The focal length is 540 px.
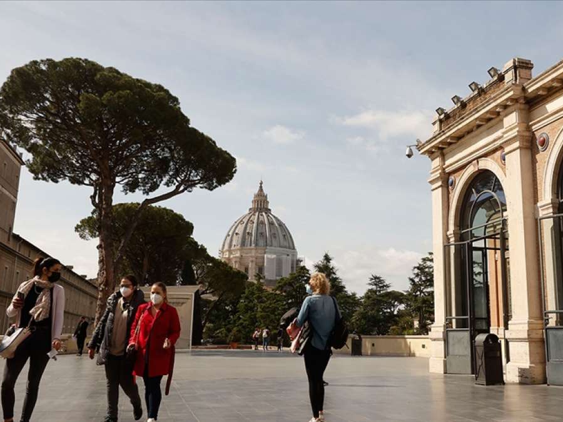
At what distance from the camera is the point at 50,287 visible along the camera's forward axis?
560 cm

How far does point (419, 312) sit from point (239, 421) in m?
40.1

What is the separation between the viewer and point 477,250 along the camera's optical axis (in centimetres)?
1433

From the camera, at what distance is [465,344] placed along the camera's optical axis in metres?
13.5

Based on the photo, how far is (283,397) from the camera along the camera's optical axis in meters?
8.84

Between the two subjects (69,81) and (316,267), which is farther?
(316,267)

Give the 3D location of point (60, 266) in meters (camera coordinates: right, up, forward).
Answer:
(-2.43, -0.61, 6.06)

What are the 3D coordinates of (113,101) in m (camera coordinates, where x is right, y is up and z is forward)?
(-7.46, 4.87, 24.35)

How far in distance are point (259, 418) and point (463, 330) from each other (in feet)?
27.9

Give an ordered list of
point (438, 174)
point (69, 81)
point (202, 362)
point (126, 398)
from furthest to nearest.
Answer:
1. point (69, 81)
2. point (202, 362)
3. point (438, 174)
4. point (126, 398)

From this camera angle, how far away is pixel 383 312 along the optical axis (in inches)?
2203

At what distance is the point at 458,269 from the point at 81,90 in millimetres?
19106

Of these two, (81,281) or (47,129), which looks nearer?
(47,129)

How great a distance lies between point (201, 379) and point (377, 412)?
19.5 ft

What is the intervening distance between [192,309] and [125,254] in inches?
519

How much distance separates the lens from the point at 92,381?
11375 millimetres

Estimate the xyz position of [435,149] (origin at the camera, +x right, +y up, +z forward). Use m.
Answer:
(4.56, 1.82, 15.91)

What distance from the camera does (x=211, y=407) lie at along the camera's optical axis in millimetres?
7571

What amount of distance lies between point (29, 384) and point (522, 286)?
10102mm

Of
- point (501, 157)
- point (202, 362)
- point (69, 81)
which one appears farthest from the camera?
point (69, 81)

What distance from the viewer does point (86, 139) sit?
2563 cm

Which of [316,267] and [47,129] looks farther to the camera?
[316,267]

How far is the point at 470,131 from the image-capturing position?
14.4 meters
